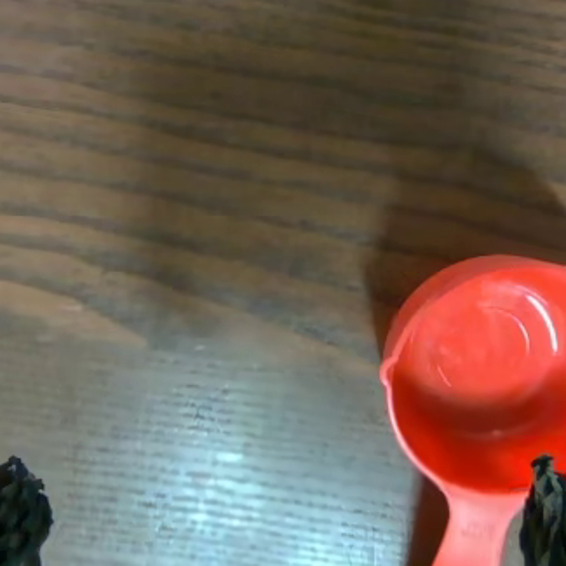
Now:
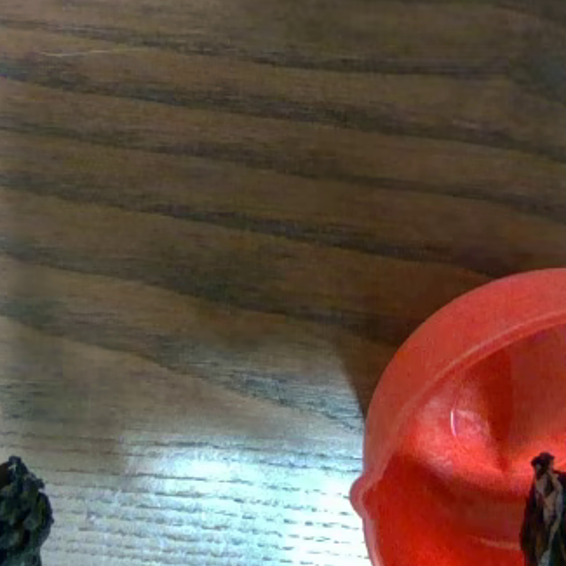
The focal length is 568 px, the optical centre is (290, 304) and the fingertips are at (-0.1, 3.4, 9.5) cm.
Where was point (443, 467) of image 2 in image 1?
[432, 386]
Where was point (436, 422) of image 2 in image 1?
[427, 358]
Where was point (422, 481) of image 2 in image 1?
[421, 395]
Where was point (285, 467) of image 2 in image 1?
[330, 388]
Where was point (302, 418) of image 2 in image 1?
[342, 355]
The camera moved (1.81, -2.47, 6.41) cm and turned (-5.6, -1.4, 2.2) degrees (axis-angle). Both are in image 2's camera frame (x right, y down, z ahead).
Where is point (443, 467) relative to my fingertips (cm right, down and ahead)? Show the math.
Same point in image 1: (432, 386)
Lens distortion: small
Corrected for the turn = (432, 386) rotated by (5.6, 1.4, -2.2) degrees = (448, 325)
Disparity in y = 325 − 467 = -142 px
Pixels from centre = 325 − 304 = 21 px
Depth = (focal length × move down − pixels from centre × move ahead) / disparity = (568 × (-2.47) − 21 × 6.41) / (-142) = (-1402.96 − 134.61) / (-142) = -1537.57 / (-142) = 10.8 cm
Right of the camera = (x − centre x) × depth / focal length = (443 − 290) × 10.8 / 568 = 2.9 cm
Down from the camera = (y − centre y) × depth / focal length = (467 − 304) × 10.8 / 568 = 3.1 cm
From the fingertips = (right, down, depth) − fingertips = (2.9, 3.1, 10.8) − (-0.1, 3.4, 9.5) = (3.0, -0.3, 1.3) cm
Is that point where the fingertips would close? maybe
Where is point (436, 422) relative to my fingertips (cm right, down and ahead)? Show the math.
Same point in image 1: (427, 358)
Lens distortion: small
Corrected for the turn = (427, 358) rotated by (5.6, 1.4, -2.2) degrees = (442, 297)
Disparity in y = 297 − 422 = -125 px
Pixels from centre = 297 − 304 = -7 px
Depth = (focal length × move down − pixels from centre × move ahead) / disparity = (568 × (-2.47) − (-7) × 6.41) / (-125) = (-1402.96 − (-44.87)) / (-125) = -1358.09 / (-125) = 10.9 cm
Right of the camera = (x − centre x) × depth / focal length = (436 − 290) × 10.9 / 568 = 2.8 cm
Down from the camera = (y − centre y) × depth / focal length = (422 − 304) × 10.9 / 568 = 2.3 cm
From the fingertips = (right, down, depth) − fingertips = (2.8, 2.3, 10.9) − (-0.1, 3.4, 9.5) = (2.9, -1.1, 1.4) cm
Is that point where the fingertips would close? no
